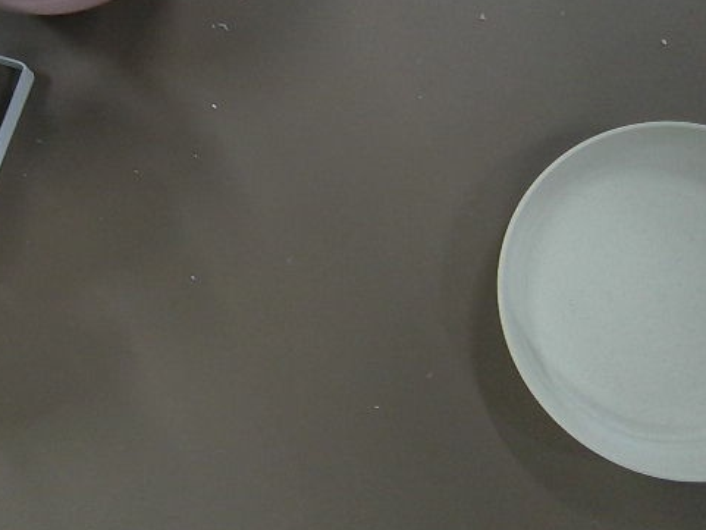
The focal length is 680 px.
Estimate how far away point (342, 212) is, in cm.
42.0
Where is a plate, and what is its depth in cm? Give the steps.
Pixel: (615, 287)
Edges: (614, 129), (614, 461)
Size in pixels = 461 − 129 = 332 px
Actual size ≈ 18.7 cm
Distance = focal length × actual size ÷ size in pixels = 680 × 18.7 ÷ 332 = 38.3 cm
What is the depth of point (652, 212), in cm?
40.9
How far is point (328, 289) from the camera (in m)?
0.412
